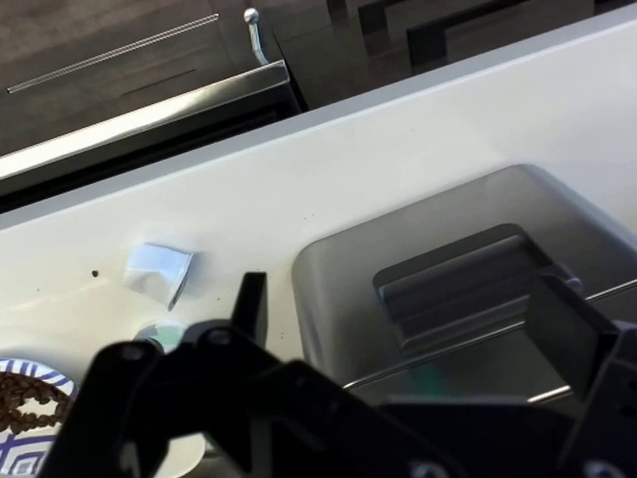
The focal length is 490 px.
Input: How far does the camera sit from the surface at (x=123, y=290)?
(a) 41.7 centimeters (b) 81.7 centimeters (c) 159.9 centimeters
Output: (a) 41.7 centimeters
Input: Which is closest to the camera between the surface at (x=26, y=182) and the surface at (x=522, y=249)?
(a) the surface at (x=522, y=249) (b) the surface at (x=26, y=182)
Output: (a) the surface at (x=522, y=249)
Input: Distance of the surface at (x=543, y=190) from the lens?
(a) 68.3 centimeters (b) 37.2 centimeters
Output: (b) 37.2 centimeters
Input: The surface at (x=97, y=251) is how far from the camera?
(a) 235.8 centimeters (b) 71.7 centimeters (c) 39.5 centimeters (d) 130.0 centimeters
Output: (c) 39.5 centimeters
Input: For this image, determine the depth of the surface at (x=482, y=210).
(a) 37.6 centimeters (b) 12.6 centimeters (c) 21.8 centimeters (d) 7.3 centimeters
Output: (a) 37.6 centimeters
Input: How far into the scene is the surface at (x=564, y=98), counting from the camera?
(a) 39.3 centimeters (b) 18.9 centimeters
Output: (a) 39.3 centimeters
